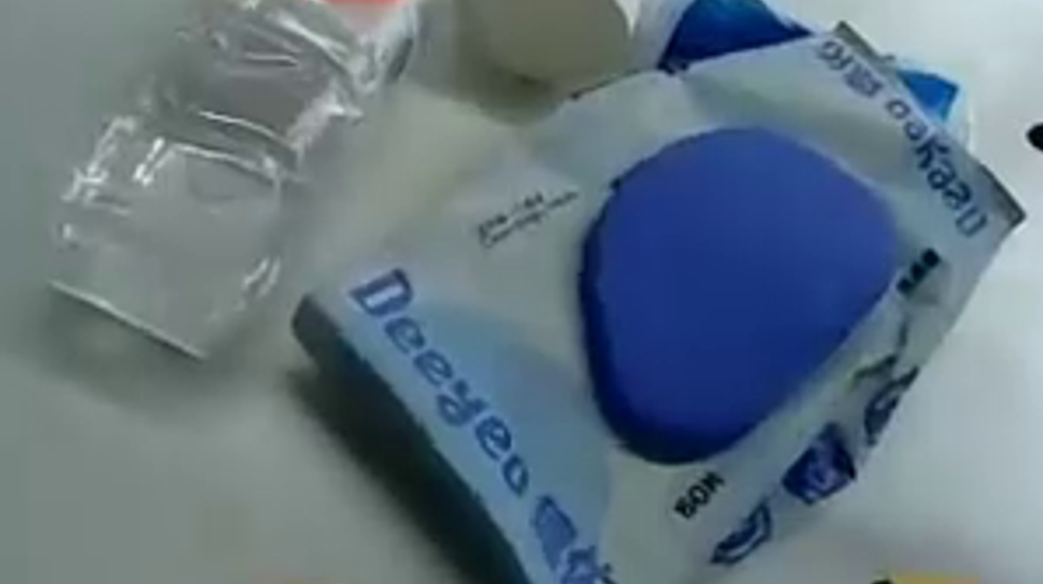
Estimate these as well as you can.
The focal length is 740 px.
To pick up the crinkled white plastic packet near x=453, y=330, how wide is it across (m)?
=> 0.127 m
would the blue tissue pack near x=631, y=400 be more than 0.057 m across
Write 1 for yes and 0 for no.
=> 1
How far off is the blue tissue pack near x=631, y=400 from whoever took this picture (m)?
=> 0.173 m
